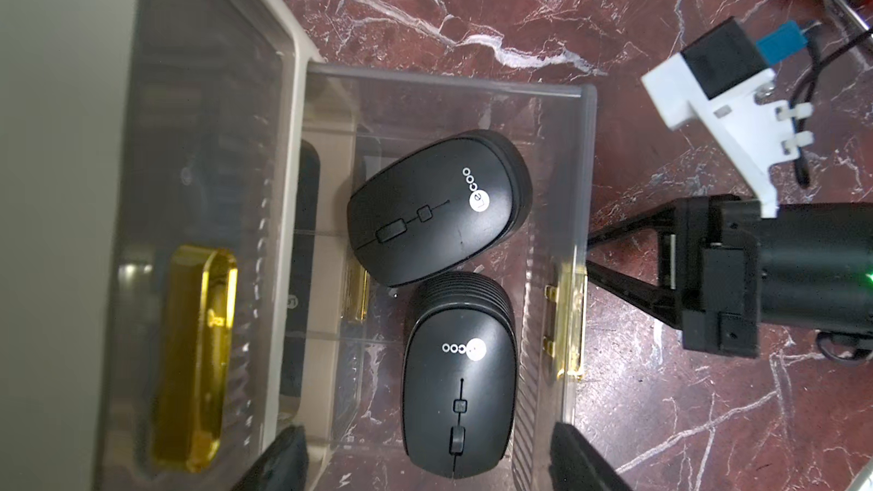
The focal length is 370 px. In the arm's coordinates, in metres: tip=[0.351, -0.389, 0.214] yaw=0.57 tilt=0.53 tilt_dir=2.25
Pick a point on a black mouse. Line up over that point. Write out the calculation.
Black mouse: at (459, 366)
Going straight down, the gripper lands at: (438, 355)
Gap right in the image: about 0.010 m
Gap up in the image: about -0.005 m
Image right, in the arm's axes = (cos(yaw), sin(yaw)) = (cos(0.57), sin(0.57)) = (0.842, 0.540)
Image up, in the arm's axes = (-sin(yaw), cos(yaw)) = (-0.540, 0.842)
Move = gap right * image right + gap up * image up = 0.010 * (0.842, 0.540) + (-0.005) * (-0.540, 0.842) = (0.011, 0.001) m
Goal = tip + move = (0.351, -0.389) + (0.011, 0.001) = (0.362, -0.388) m
Length of the move = sqrt(0.011^2 + 0.001^2) = 0.011 m
Lined up already (within 0.02 m)? 0.011 < 0.02, so yes
